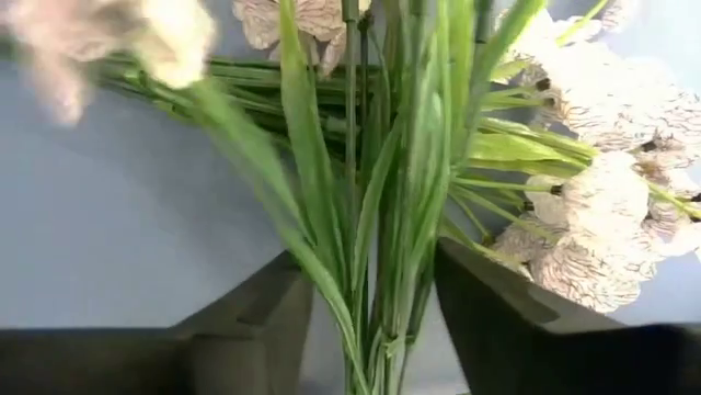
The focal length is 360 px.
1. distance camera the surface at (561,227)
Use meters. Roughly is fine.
0.12 meters from the camera.
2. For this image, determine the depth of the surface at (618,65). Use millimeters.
That's 114 millimeters.
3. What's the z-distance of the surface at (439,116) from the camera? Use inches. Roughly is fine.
Depth: 4 inches.
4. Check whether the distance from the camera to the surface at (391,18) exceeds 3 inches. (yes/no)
Yes
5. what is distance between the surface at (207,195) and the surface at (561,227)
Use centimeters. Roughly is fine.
I'd say 12 centimeters.
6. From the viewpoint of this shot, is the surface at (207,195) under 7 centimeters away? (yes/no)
No
